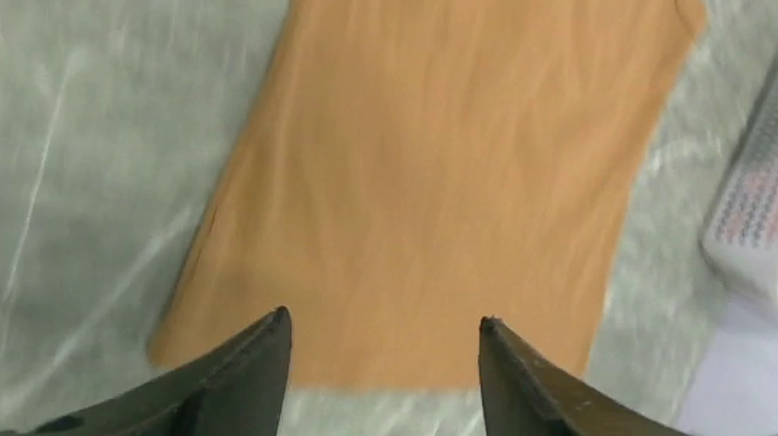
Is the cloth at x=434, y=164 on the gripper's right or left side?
right
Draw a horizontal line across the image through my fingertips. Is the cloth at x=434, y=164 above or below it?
above
